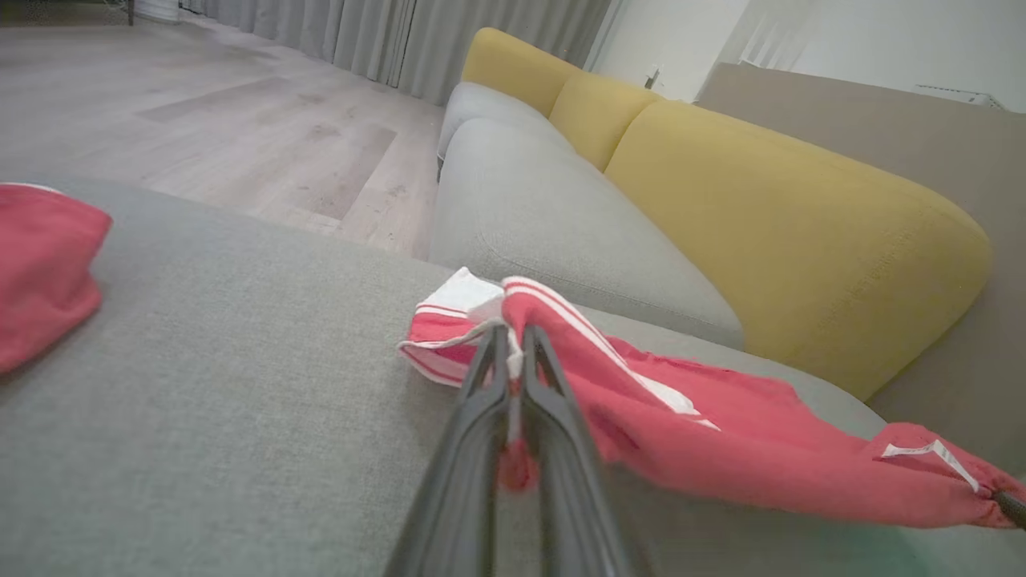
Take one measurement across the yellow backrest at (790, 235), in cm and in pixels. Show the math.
Actual size ≈ 42.9 cm
Edge pixels: (746, 342), (827, 150)
Size in pixels = √((827 − 746)² + (342 − 150)²) = 208 px
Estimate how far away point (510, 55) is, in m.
2.381
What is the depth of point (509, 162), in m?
0.933
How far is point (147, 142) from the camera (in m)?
1.071
